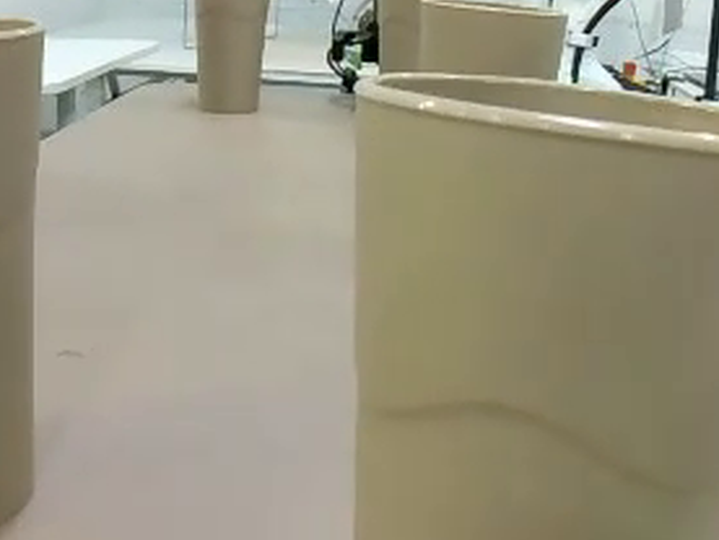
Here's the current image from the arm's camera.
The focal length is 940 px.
Query: Which is the far one, point (x=538, y=281) or point (x=224, y=242)?
Result: Point (x=224, y=242)
Query: How far back from the lens is the cup seen at (x=595, y=455)?
Result: Approximately 13.0 centimetres
Query: Estimate the distance between the camera and point (x=624, y=53).
Result: Approximately 279.5 centimetres
Query: Which one is more distant from the lens: point (x=439, y=315) or point (x=19, y=151)?
Result: Point (x=19, y=151)
